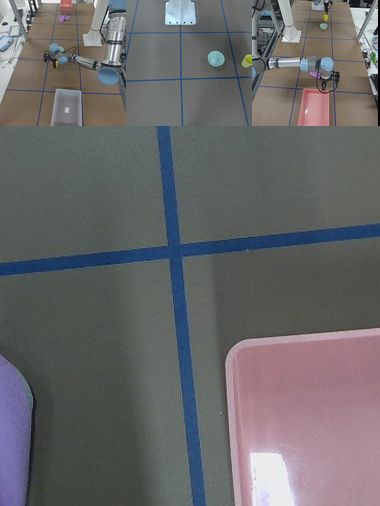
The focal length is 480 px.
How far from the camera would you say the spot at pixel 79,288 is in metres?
0.377 meters
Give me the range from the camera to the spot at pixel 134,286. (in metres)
0.375 meters
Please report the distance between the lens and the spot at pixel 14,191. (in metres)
0.376 meters
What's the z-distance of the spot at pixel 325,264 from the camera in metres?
0.369 meters
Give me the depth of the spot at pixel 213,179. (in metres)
0.370 meters
